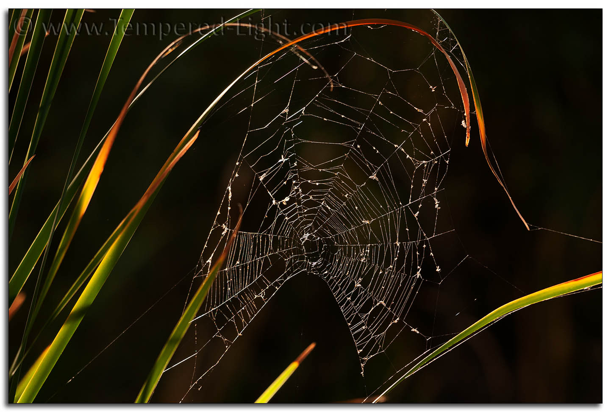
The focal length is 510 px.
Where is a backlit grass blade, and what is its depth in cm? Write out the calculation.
Pixel: (76, 155)
Endpoints: (31, 321), (127, 8)
Span in pixels = sqrt((127 - 31)^2 + (321 - 8)^2) = 327 px
Physical span: about 21.7 cm
Depth = focal length * physical span / span in pixels = 510 * 21.7 / 327 = 33.8 cm
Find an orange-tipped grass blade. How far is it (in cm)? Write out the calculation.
Pixel: (98, 279)
Endpoints: (23, 402), (197, 132)
Span in pixels = sqrt((197 - 23)^2 + (402 - 132)^2) = 321 px
Physical span: about 21.2 cm
Depth = focal length * physical span / span in pixels = 510 * 21.2 / 321 = 33.7 cm
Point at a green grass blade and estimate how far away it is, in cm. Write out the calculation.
Pixel: (107, 245)
Endpoints: (12, 374), (251, 10)
Span in pixels = sqrt((251 - 12)^2 + (374 - 10)^2) = 435 px
Physical span: about 29.1 cm
Depth = focal length * physical span / span in pixels = 510 * 29.1 / 435 = 34.1 cm
